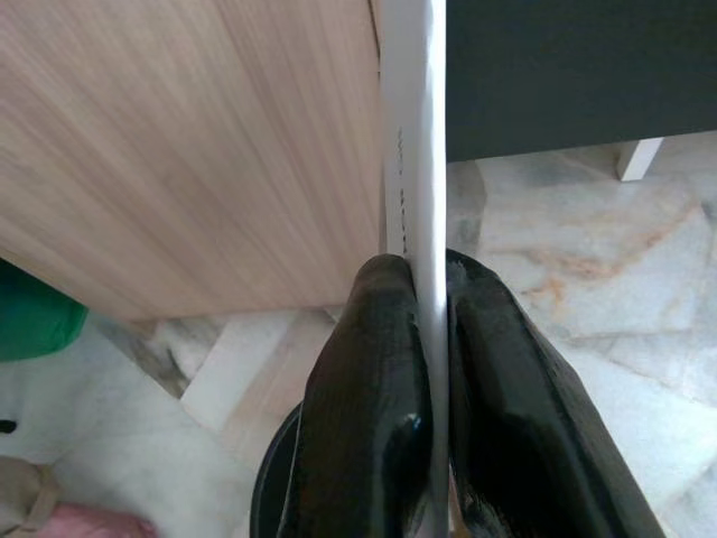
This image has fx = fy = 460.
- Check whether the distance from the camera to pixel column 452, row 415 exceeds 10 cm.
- no
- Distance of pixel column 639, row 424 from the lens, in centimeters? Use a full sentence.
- The camera is separated from pixel column 639, row 424 by 66.3 cm.
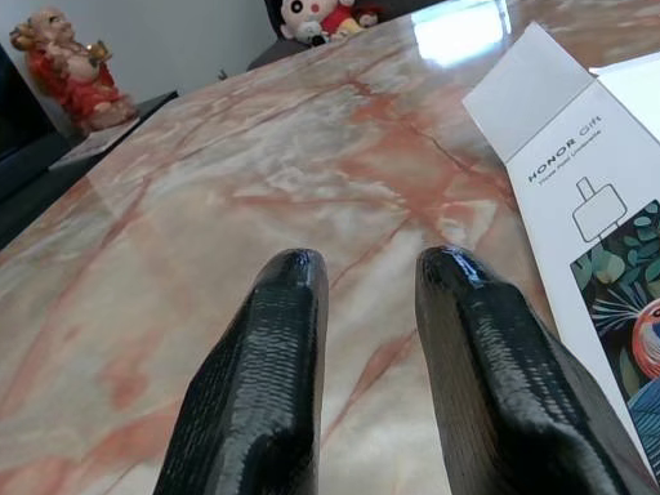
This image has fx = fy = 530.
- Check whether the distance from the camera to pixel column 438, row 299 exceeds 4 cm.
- yes
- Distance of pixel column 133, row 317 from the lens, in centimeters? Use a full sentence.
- The camera is separated from pixel column 133, row 317 by 30.7 cm.
